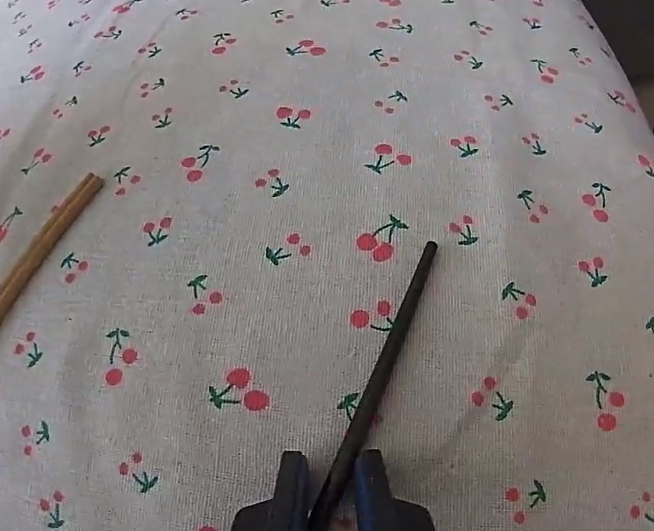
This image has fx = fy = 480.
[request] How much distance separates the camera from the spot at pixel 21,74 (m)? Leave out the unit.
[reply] 0.215
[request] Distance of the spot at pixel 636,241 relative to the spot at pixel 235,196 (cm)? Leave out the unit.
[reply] 14.6
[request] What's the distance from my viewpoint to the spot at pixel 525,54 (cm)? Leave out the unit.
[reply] 20.3
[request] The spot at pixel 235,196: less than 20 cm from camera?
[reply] Yep
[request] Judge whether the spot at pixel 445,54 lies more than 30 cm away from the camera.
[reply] Nope
